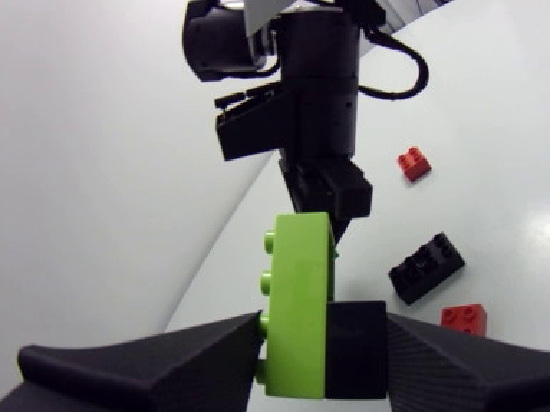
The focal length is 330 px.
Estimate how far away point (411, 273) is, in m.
0.27
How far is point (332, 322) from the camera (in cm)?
10.2
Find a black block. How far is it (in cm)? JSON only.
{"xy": [435, 260], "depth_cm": 25.7}
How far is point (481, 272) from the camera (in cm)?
24.2
